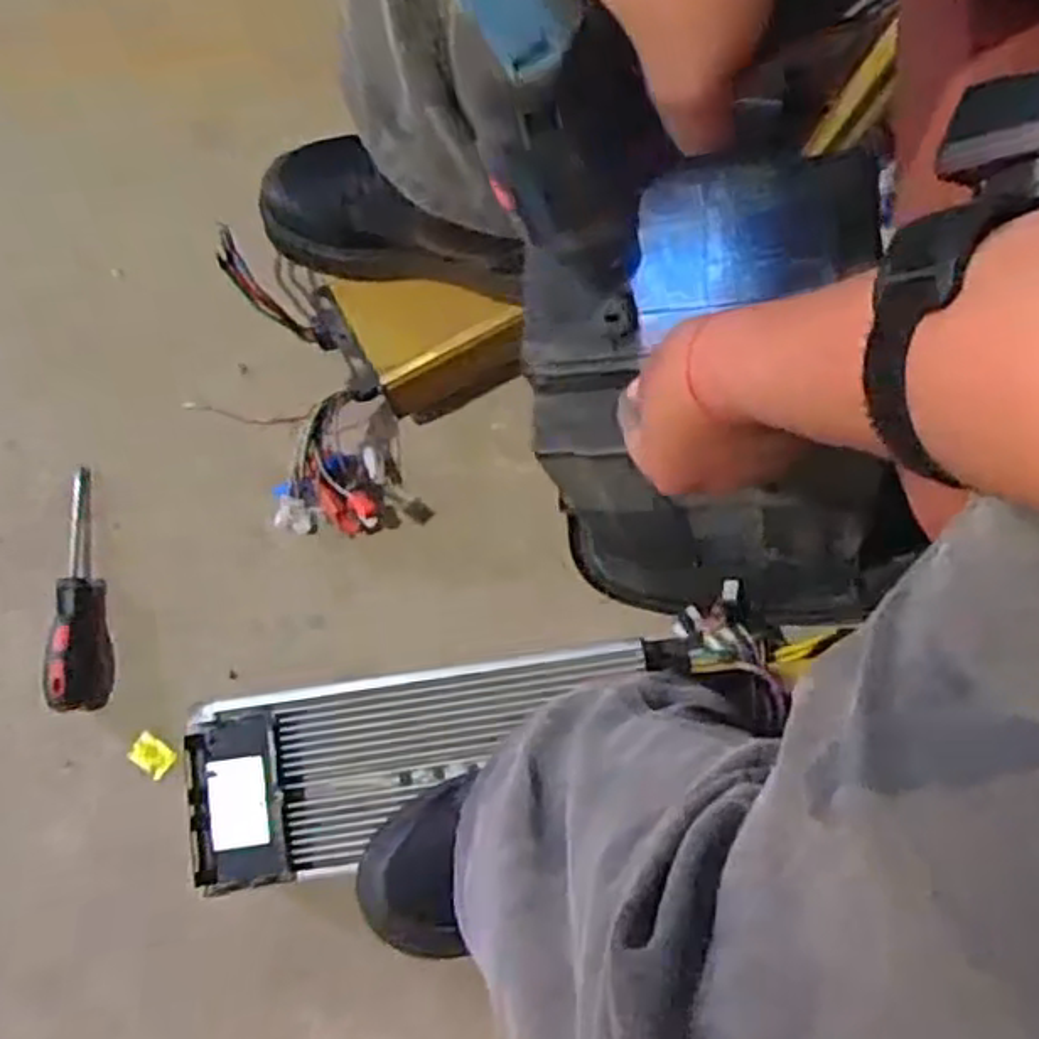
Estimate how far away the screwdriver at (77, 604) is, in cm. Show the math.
Edge pixels: (78, 468), (78, 711)
Real size parallel to the image plane ≈ 19.6 cm
Size in pixels = 711 - 468 = 243 px
Focal length ≈ 980 px
Depth = focal length × real size / size in pixels = 980 × 19.6 / 243 = 79.0 cm
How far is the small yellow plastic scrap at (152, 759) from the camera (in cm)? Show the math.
Edge pixels: (134, 740), (170, 771)
Real size parallel to the image plane ≈ 3.7 cm
Size in pixels = √((170 - 134)² + (771 - 740)²) = 48 px
Depth = focal length × real size / size in pixels = 980 × 3.7 / 48 = 75.5 cm
